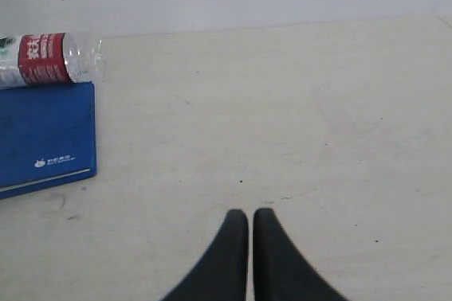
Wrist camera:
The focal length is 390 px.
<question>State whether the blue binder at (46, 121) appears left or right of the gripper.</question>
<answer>left</answer>
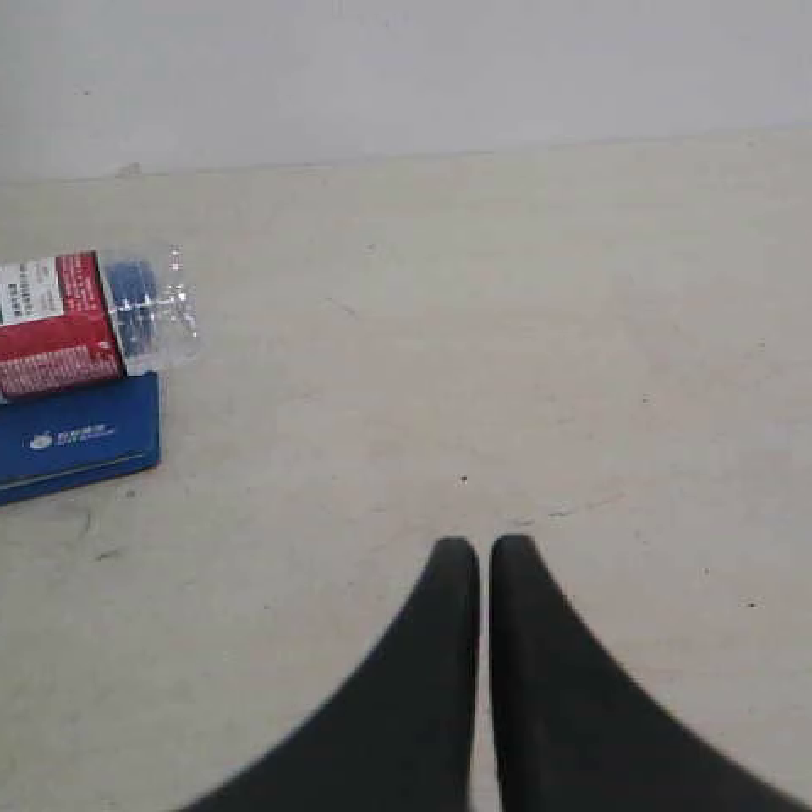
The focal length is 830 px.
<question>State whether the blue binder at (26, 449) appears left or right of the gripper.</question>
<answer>left</answer>
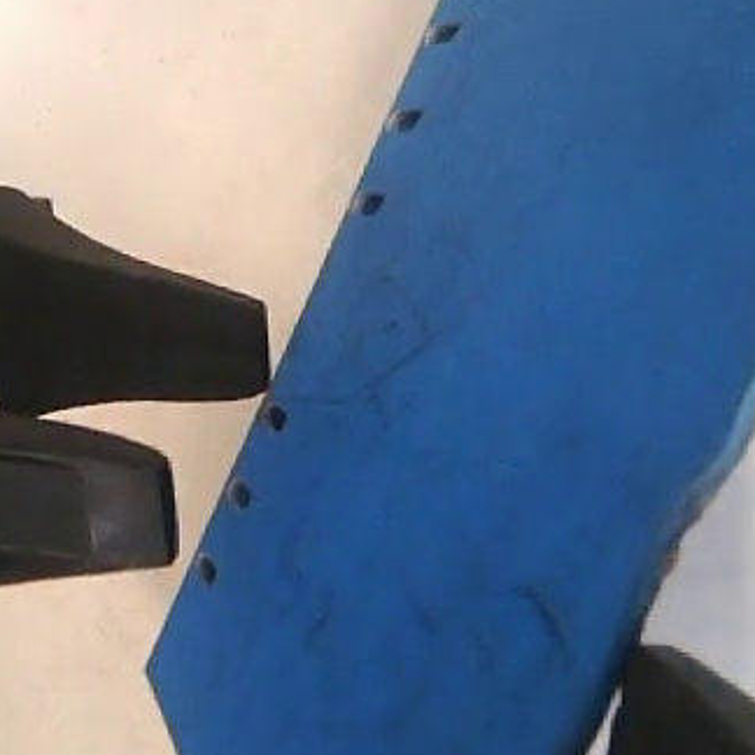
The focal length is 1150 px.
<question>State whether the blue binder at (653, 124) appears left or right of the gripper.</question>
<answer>right</answer>
